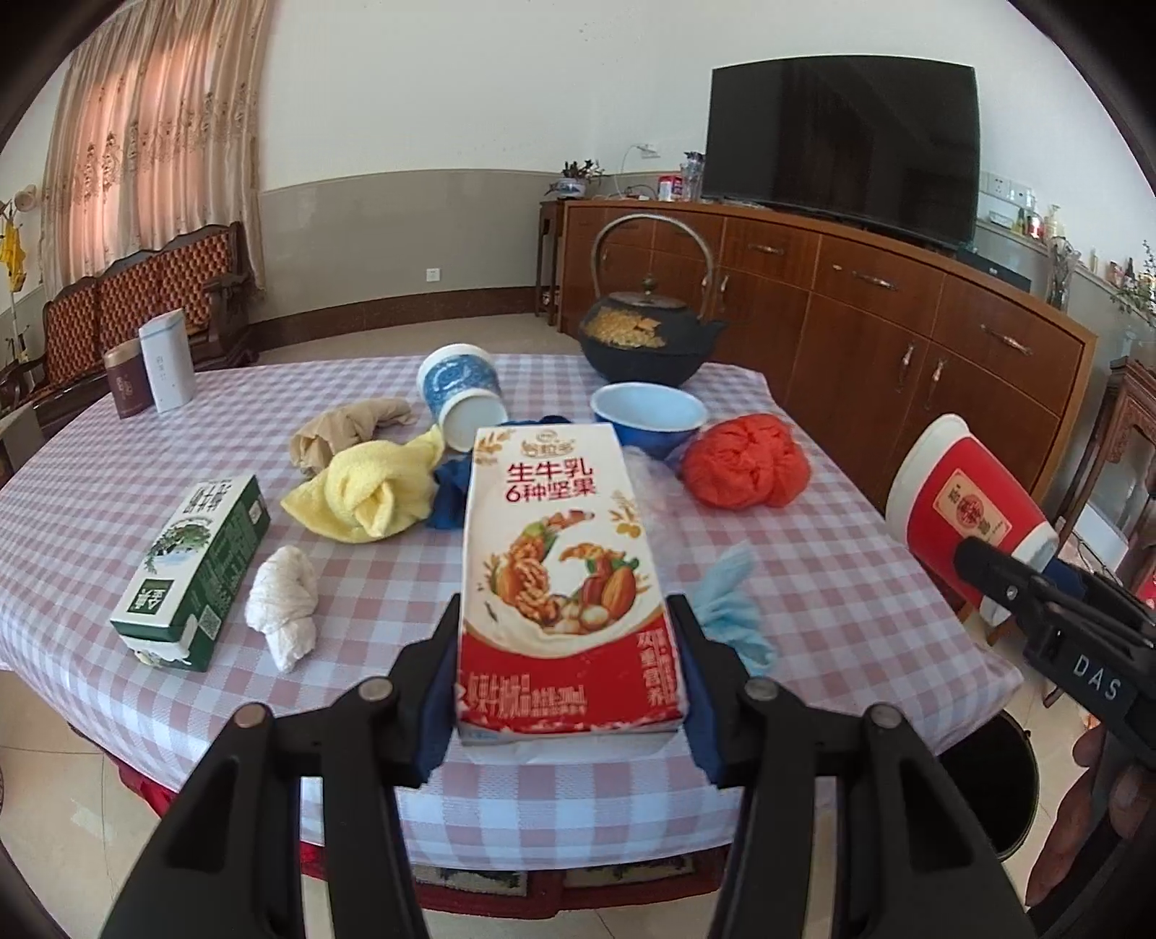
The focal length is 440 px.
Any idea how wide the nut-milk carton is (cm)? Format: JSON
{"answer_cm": 4.9}
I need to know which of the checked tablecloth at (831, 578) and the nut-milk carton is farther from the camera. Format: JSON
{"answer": "checked tablecloth"}
